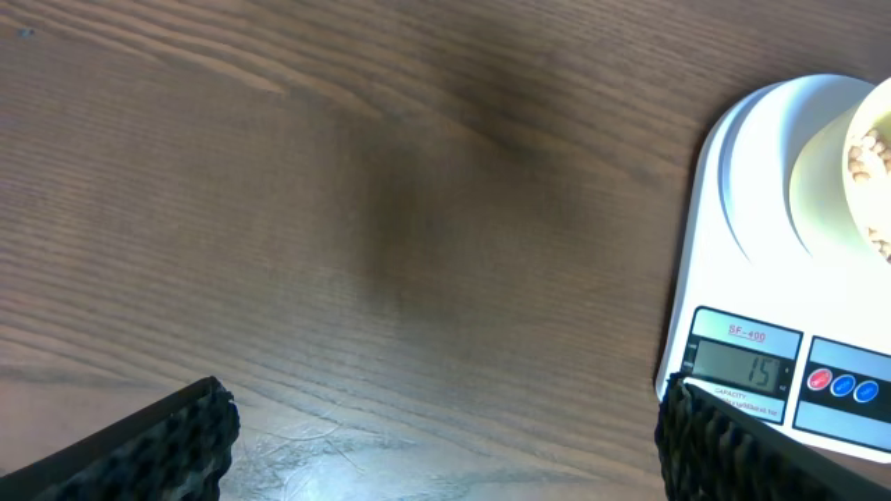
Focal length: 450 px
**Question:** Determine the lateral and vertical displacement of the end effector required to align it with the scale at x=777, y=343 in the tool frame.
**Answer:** 0.190 meters right, 0.089 meters down

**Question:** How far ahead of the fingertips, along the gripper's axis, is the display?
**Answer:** 0.130 meters

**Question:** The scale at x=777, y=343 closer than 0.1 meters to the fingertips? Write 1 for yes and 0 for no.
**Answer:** 0

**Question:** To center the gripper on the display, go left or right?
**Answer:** Right

